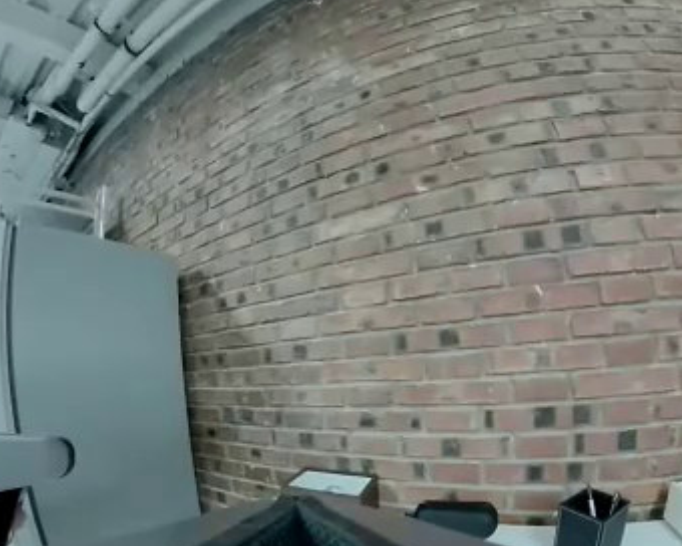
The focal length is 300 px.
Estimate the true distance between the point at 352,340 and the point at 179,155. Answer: 1.004 m
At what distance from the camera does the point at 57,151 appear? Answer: 1.417 m
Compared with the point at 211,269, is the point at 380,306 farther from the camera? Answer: no
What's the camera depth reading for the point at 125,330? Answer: 0.672 m
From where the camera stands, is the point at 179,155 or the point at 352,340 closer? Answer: the point at 352,340
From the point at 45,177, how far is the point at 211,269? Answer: 1.864 m
